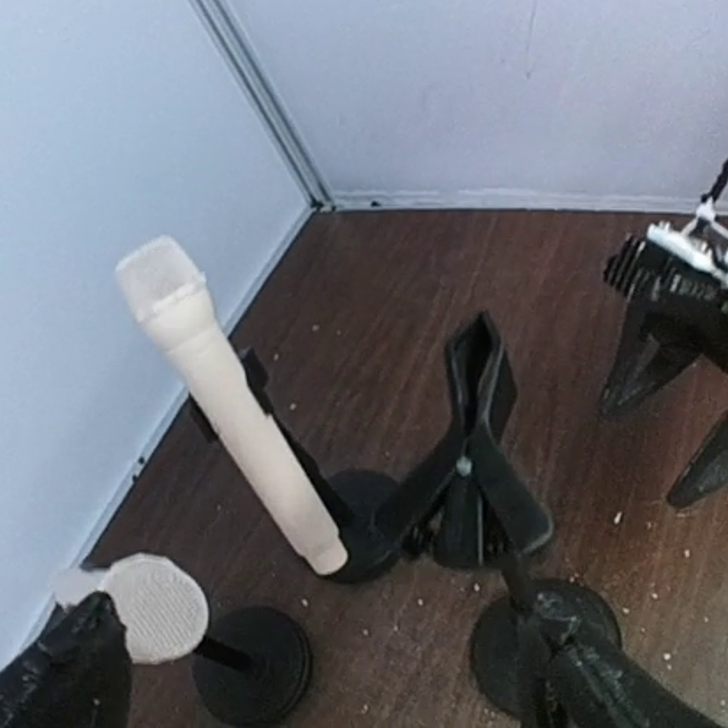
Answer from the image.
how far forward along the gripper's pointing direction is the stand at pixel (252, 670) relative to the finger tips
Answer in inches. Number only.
8.5
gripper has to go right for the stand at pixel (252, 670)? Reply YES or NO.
NO
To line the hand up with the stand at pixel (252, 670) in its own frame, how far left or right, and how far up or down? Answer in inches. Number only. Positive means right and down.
-2.2, 14.1
